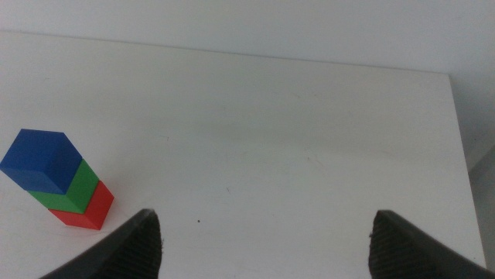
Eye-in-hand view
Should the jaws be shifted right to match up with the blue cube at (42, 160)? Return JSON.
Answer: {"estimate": false}
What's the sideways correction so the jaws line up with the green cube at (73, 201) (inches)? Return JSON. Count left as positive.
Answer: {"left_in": 8.3}
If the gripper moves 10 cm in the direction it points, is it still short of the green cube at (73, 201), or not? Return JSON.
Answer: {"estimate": true}
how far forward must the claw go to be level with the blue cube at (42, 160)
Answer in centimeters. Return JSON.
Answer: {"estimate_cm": 22.9}
